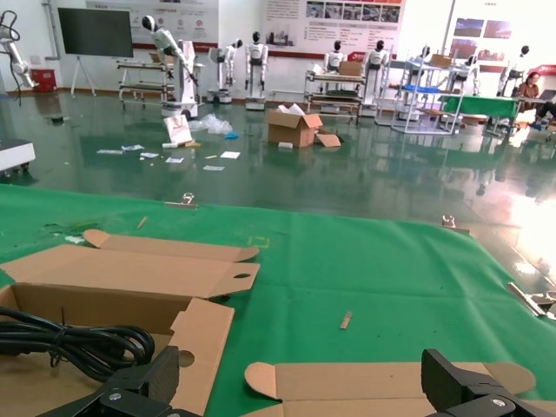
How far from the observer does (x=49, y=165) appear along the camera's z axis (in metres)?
3.022

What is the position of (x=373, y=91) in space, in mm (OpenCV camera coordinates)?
(1581, -2021, 5752)

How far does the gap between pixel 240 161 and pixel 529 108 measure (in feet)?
15.683

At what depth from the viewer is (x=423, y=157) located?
166.89 inches

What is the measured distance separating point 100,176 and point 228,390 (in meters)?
2.961

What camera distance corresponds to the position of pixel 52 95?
6.009 meters

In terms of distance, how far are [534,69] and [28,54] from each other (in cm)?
816.0

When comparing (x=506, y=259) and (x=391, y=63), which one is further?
(x=391, y=63)

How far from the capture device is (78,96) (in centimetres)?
610.2

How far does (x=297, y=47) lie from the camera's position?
588.9 centimetres

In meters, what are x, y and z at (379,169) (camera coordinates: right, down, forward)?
(1.082, -0.446, 3.709)

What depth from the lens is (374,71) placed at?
5636 millimetres

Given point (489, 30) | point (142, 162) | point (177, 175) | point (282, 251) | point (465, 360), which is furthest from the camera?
point (489, 30)

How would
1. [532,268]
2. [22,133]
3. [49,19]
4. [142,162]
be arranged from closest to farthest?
[532,268] → [142,162] → [22,133] → [49,19]

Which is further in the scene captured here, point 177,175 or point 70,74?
point 70,74

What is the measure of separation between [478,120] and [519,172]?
7.942ft

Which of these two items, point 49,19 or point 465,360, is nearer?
point 465,360

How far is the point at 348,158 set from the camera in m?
3.993

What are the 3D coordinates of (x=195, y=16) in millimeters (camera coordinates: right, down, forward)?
(-1449, -3363, 5825)

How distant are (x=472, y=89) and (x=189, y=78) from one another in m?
4.419

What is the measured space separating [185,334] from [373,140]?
4.853m

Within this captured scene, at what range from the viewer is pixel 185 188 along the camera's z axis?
2.804 metres

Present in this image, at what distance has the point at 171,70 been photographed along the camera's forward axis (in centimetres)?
521.5
